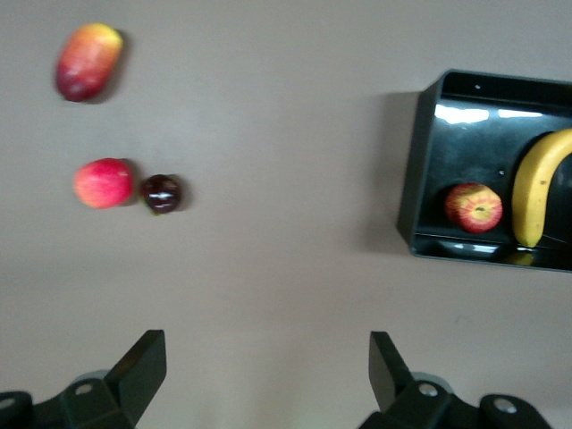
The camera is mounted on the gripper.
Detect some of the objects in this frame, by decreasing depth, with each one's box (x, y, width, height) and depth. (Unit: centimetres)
black plastic tray: [398, 70, 174, 201]; 53.0 cm
dark purple plum: [139, 174, 42, 41]; 51.1 cm
yellow banana: [512, 129, 60, 119]; 50.4 cm
red apple: [73, 158, 60, 51]; 49.7 cm
red apple: [444, 182, 59, 51]; 49.0 cm
red yellow mango: [55, 22, 68, 80]; 47.4 cm

